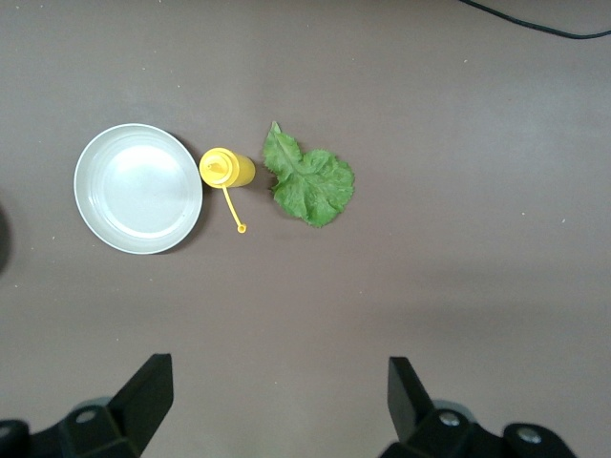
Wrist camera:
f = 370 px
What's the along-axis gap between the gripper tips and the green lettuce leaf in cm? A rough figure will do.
The green lettuce leaf: 41 cm.
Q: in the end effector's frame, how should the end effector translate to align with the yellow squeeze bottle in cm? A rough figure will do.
8 cm to the left and 10 cm up, then it's aligned.
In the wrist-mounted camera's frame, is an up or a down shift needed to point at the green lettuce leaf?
Should be up.
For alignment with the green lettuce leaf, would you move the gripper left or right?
Right.
